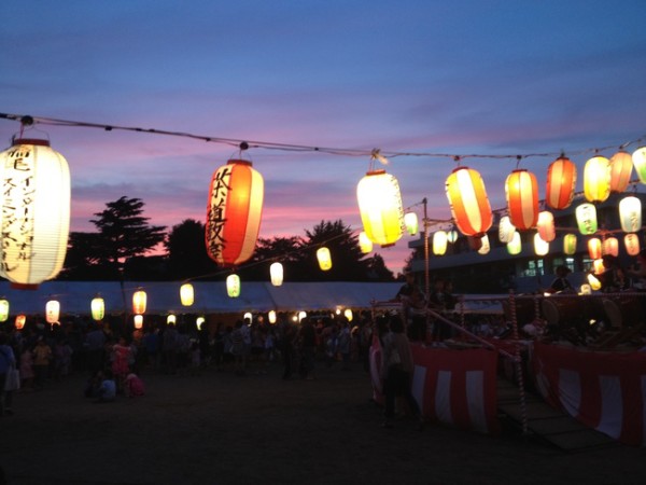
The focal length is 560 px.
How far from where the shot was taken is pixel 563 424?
314 inches

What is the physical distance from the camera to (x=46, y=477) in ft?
20.9

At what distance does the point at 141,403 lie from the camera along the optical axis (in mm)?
12445

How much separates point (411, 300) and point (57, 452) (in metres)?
6.38

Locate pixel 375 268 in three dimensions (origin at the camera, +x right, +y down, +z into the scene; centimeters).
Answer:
(565, 286, 6072)

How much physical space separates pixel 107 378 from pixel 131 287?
1234 centimetres

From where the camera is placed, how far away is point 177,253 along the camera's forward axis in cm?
4691

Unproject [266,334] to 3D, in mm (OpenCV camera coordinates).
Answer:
(-2510, 4087, 24906)

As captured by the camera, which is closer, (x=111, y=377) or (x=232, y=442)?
(x=232, y=442)

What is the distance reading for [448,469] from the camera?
6480 mm

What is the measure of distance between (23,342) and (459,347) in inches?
539

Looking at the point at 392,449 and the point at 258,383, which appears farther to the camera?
the point at 258,383

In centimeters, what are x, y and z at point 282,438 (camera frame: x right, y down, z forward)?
(-59, 288, 826)

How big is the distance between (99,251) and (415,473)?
3972cm

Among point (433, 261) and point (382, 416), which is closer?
point (382, 416)

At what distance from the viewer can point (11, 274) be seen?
699 centimetres

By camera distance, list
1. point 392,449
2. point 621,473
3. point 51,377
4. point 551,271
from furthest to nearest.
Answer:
point 551,271 → point 51,377 → point 392,449 → point 621,473

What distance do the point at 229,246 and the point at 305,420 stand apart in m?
3.36

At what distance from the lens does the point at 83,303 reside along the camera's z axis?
2370cm

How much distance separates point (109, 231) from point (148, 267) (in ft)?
13.2

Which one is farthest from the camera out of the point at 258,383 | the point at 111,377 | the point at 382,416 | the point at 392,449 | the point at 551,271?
the point at 551,271

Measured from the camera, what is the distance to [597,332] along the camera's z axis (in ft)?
33.4

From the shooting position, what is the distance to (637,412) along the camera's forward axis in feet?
24.2
